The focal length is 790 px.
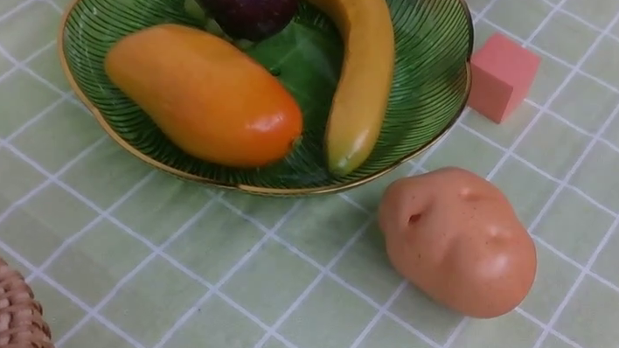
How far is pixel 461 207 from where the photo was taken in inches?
15.76

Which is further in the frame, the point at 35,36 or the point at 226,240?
the point at 35,36

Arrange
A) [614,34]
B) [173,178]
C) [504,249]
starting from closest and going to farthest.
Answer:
[504,249], [173,178], [614,34]

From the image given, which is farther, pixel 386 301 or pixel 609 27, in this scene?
pixel 609 27

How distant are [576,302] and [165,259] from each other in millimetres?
231

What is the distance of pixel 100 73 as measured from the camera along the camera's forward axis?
0.485 m

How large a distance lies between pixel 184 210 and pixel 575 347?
0.232m

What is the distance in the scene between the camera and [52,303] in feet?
1.362

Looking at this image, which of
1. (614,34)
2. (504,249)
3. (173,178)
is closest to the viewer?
(504,249)

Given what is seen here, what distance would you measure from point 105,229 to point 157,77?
0.089 m

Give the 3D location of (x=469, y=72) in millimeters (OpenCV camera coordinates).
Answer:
(98, -62, 485)

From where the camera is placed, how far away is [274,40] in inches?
20.88

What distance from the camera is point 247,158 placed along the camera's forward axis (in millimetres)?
439

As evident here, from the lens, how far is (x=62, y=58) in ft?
1.512

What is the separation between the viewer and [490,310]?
0.381 metres

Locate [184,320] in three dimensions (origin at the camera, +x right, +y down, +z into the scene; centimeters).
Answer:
(-6.6, 7.7, 41.3)

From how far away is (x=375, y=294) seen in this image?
0.430 m

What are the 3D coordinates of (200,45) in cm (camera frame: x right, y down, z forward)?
(-5.9, -7.0, 44.5)

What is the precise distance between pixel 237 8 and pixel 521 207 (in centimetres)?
21.1

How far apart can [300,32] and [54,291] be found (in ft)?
0.768

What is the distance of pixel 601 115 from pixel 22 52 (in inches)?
15.17

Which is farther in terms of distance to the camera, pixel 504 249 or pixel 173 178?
pixel 173 178

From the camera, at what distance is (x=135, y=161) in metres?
0.479
